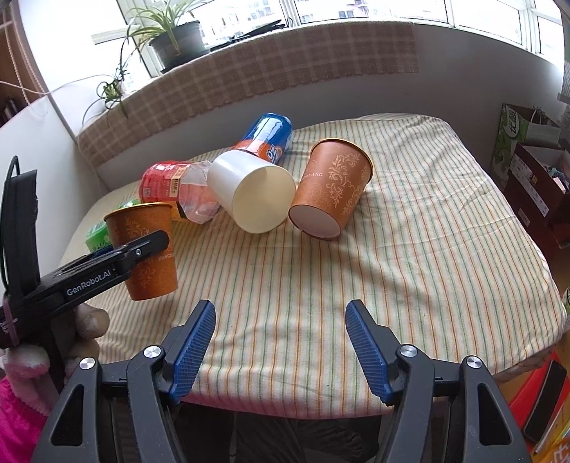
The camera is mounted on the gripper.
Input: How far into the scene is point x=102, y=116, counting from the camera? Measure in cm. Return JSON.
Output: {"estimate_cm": 45.2}
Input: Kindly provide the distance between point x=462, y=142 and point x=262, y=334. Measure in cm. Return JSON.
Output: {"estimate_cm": 66.8}
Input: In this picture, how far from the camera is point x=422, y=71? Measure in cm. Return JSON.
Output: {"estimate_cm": 37.6}
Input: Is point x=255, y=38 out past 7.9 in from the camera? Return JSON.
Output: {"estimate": true}
